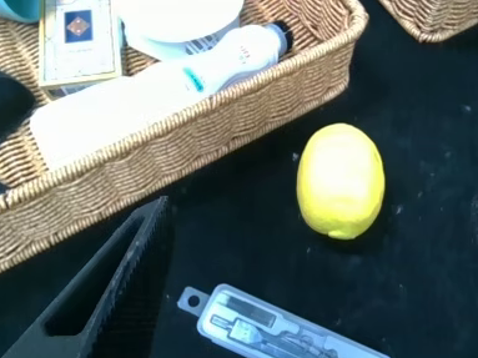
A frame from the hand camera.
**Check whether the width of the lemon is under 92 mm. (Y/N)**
Y

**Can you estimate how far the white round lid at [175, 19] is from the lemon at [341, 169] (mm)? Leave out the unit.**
183

